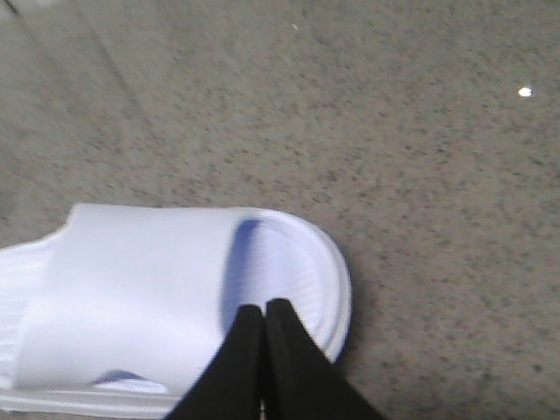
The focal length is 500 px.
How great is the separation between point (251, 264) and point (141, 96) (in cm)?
20.9

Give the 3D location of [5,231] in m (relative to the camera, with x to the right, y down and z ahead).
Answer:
(-0.179, 0.014, 0.327)

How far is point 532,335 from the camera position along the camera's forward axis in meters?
0.198

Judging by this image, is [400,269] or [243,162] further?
[243,162]

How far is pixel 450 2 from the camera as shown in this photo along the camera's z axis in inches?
13.48

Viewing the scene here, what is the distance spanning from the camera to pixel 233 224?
0.736 ft

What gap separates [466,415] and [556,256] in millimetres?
77

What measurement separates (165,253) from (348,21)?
23.8 cm

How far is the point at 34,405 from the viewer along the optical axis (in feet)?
0.767

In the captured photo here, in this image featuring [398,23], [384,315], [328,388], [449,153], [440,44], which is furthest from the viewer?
[398,23]

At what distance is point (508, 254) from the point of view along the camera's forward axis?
0.722ft

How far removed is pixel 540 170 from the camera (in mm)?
242

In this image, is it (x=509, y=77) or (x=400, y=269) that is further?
(x=509, y=77)

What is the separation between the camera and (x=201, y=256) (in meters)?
0.210

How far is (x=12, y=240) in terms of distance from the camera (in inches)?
12.58

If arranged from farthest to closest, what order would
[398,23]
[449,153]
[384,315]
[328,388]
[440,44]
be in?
[398,23]
[440,44]
[449,153]
[384,315]
[328,388]

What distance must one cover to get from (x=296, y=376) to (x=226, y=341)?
1.8cm

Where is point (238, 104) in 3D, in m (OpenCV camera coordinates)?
(-0.028, -0.072, 0.341)

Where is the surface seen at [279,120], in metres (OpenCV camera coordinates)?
(0.000, -0.056, 0.318)

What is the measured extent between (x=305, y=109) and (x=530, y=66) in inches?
5.04

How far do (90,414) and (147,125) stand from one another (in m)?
0.200

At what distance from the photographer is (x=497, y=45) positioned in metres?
0.302

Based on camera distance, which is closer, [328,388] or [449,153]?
[328,388]
